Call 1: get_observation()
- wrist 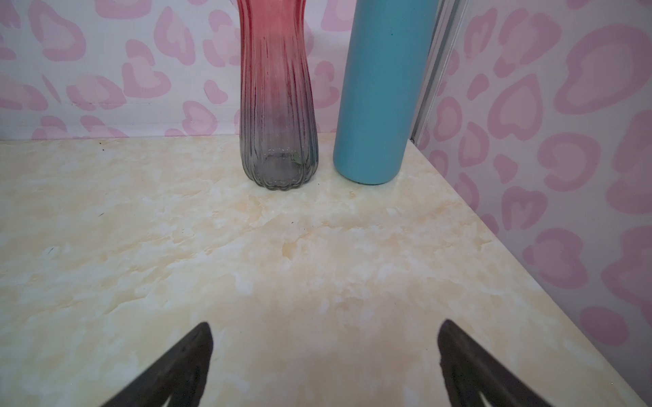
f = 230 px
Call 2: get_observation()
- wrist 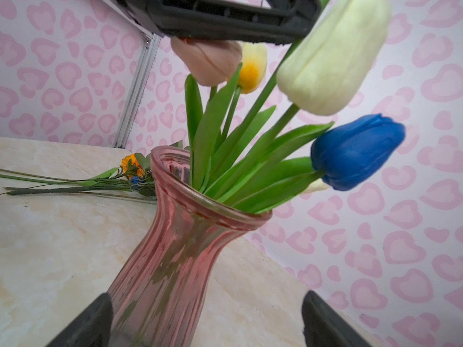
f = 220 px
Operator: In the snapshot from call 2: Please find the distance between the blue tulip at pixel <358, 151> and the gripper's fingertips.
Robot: Something like 103 mm.
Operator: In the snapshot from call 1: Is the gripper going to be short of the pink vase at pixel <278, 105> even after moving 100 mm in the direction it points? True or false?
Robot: True.
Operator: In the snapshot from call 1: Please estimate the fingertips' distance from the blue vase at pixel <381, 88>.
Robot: Distance is 229 mm.
